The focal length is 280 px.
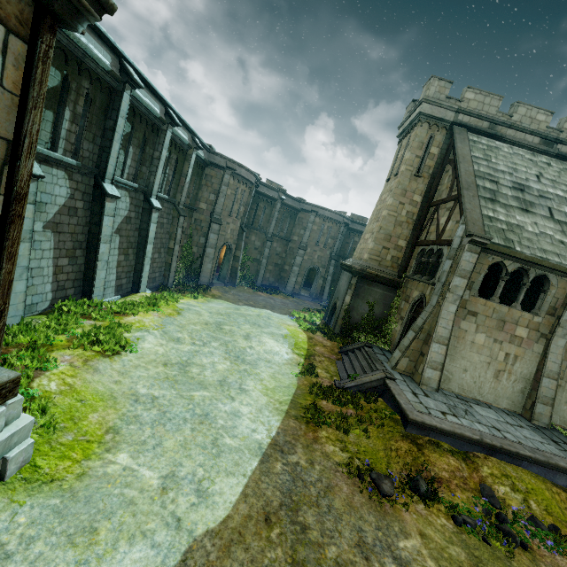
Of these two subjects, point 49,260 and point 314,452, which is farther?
point 49,260

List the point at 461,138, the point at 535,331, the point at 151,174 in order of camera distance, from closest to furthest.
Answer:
1. the point at 535,331
2. the point at 151,174
3. the point at 461,138

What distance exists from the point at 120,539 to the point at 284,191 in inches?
1138

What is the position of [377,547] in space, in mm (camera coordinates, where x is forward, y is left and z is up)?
(5879, -1957, -5466)

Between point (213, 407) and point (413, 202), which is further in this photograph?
point (413, 202)

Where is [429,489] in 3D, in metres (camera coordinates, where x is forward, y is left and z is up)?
(7.55, -3.88, -5.49)

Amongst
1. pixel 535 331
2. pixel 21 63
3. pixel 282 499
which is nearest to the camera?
pixel 21 63

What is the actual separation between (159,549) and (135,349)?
6.44 m

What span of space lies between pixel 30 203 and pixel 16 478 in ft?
24.0

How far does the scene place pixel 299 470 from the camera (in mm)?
7254

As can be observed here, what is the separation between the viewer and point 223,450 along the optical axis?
22.9 ft

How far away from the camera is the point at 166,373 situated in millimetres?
9430

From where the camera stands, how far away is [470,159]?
15117mm

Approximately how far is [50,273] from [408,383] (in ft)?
48.1

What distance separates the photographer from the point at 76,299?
1181 centimetres

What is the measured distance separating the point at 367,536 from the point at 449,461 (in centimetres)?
434

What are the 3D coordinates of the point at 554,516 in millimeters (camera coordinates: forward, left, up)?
(7875, -7518, -6485)

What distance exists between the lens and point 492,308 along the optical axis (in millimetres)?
12547

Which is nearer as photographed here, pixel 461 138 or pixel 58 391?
pixel 58 391

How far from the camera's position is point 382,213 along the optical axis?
720 inches

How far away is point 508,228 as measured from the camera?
1278 cm

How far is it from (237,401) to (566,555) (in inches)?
356

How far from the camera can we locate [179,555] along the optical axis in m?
4.59
